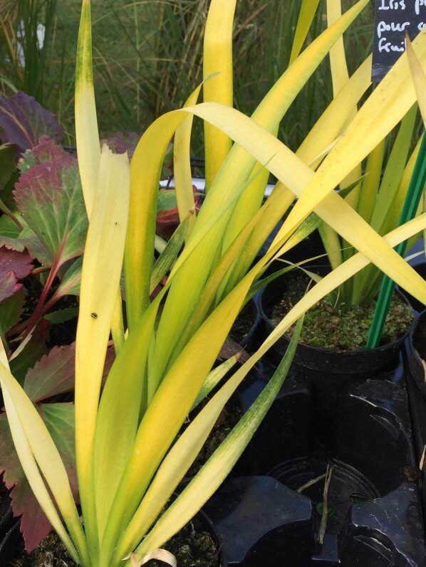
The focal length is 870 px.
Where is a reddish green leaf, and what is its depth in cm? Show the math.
Position in the image: (55, 208)
Edge pixels: (45, 162), (66, 260)
Apparent size = √((66 - 45)² + (260 - 162)²) = 100 px
Actual size ≈ 7.3 cm
Distance from the camera = focal length × actual size / apparent size = 870 × 7.3 / 100 = 63.5 cm
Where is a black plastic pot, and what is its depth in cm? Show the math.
Position in the image: (325, 354)
Edge pixels: (260, 310), (391, 367)
Apparent size = √((391 - 260)² + (367 - 310)²) = 143 px
Actual size ≈ 12.4 cm
Distance from the camera = focal length × actual size / apparent size = 870 × 12.4 / 143 = 75.4 cm
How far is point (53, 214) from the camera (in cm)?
63.2
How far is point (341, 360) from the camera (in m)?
0.747
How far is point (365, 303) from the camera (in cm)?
81.7
